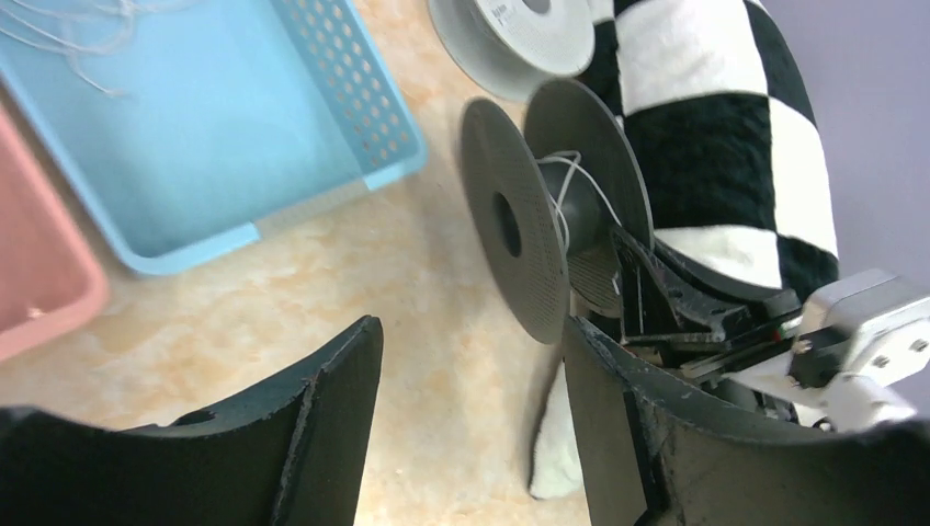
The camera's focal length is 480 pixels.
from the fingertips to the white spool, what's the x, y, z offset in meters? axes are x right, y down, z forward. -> (0.046, -0.245, 0.333)
